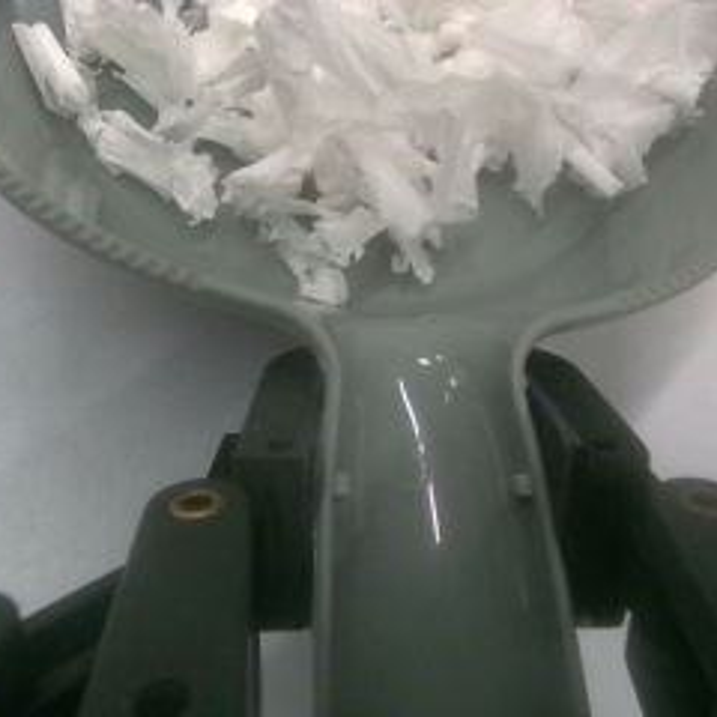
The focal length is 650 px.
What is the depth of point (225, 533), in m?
0.065
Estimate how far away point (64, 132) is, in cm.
12.4
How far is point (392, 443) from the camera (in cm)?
8.6
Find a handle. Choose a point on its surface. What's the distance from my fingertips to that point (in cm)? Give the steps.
Where the fingertips would meet: at (408, 402), depth ≈ 11.4 cm
Handle: at (443, 610), depth ≈ 7.2 cm
Ahead = object depth - fingertip depth = 7.2 - 11.4 = -4.2 cm
Right of the fingertips ≈ 0.1 cm
Down from the fingertips ≈ 2.1 cm
Straight-line distance = √(ahead² + right² + down²) = √((-4.2)² + 0.1² + 2.1²) = 4.7 cm
